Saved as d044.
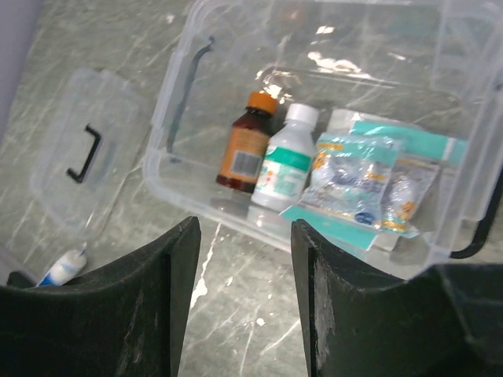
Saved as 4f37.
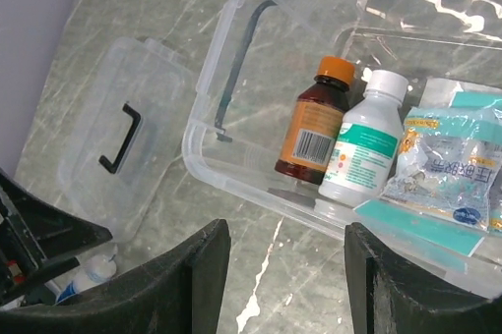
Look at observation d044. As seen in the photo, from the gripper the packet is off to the right.
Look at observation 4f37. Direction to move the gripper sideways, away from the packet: left.
